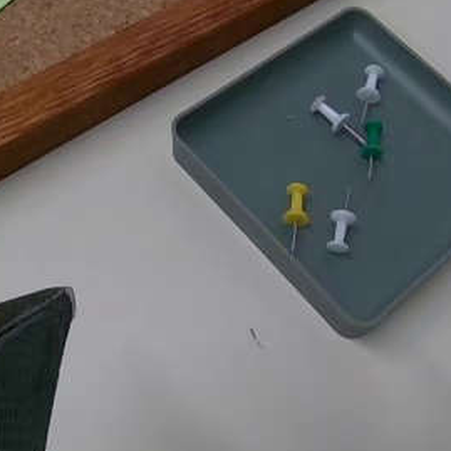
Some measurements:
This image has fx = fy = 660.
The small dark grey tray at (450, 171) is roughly 8.9 cm across.
